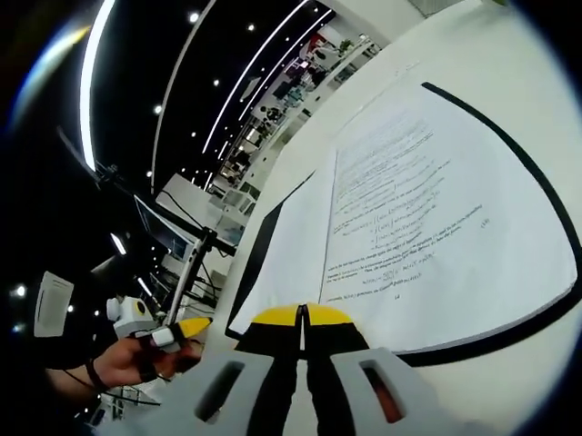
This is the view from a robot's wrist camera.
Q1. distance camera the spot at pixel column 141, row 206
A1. 44.3 cm from the camera.

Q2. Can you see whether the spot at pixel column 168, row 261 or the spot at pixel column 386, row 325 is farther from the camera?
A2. Probably the spot at pixel column 168, row 261.

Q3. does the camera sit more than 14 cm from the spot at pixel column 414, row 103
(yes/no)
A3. Yes

